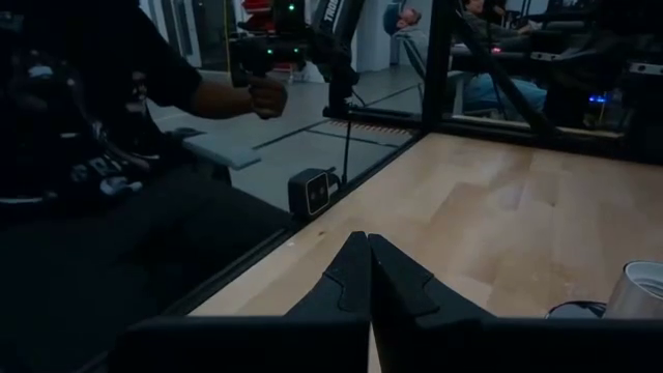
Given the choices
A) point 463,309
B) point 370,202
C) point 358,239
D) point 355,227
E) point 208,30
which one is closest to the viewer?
point 463,309

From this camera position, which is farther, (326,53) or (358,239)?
(326,53)

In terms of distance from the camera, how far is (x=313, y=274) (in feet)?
1.06

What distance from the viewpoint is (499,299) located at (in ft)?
0.95

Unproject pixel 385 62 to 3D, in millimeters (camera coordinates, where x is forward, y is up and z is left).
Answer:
(4742, 1768, -740)

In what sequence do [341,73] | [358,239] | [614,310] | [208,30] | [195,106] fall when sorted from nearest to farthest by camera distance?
[358,239]
[614,310]
[195,106]
[341,73]
[208,30]

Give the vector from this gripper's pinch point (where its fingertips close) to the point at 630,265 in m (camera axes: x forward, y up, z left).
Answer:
(0.096, -0.029, -0.172)

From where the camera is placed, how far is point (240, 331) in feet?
0.12

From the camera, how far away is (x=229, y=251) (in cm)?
39.8

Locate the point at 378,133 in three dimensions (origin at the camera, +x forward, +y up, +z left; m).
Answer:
(0.742, 0.121, -0.099)

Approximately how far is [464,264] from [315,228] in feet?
0.54

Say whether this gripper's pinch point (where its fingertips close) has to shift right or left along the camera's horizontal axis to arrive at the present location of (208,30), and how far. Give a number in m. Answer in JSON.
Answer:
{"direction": "left", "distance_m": 1.854}

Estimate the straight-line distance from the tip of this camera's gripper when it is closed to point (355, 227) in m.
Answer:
0.29

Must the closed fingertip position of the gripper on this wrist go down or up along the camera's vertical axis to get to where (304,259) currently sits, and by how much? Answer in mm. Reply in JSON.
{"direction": "down", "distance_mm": 54}

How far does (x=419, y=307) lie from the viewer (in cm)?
6.2

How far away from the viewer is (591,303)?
10.43 inches

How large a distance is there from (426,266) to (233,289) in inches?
7.22

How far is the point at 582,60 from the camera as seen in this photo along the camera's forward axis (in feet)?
1.30

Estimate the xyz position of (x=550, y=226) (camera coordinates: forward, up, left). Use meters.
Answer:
(0.390, -0.044, -0.253)

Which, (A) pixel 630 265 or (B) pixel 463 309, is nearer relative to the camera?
(B) pixel 463 309

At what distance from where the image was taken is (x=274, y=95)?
23.18 inches

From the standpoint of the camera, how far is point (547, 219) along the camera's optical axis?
40.7 cm

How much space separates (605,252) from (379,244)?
37.0 centimetres

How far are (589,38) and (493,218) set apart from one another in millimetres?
250

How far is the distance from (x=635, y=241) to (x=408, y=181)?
26.9 centimetres

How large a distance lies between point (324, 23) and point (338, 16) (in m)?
0.03

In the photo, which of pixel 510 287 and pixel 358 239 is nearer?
pixel 358 239
